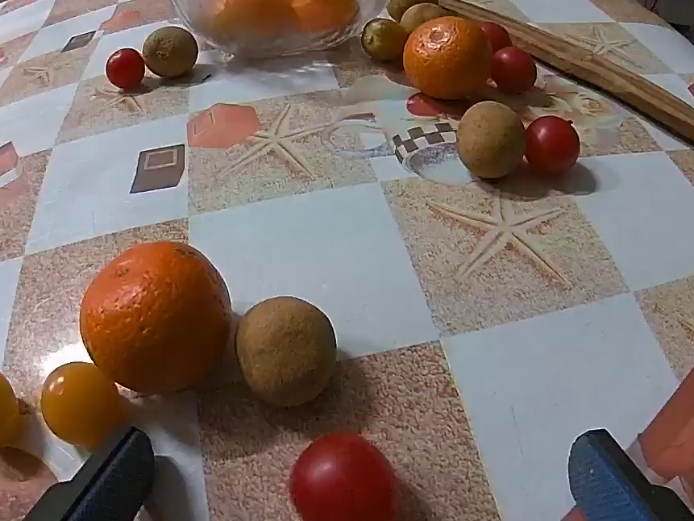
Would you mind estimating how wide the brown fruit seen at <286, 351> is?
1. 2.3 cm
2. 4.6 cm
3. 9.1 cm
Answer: 1. 2.3 cm
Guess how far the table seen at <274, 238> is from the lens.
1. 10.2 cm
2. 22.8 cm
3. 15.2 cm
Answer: 3. 15.2 cm
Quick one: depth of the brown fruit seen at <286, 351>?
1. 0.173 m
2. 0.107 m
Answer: 2. 0.107 m
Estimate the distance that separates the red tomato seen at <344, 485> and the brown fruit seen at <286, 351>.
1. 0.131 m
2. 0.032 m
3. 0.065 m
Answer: 2. 0.032 m
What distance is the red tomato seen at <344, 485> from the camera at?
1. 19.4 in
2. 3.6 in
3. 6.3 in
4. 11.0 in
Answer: 2. 3.6 in
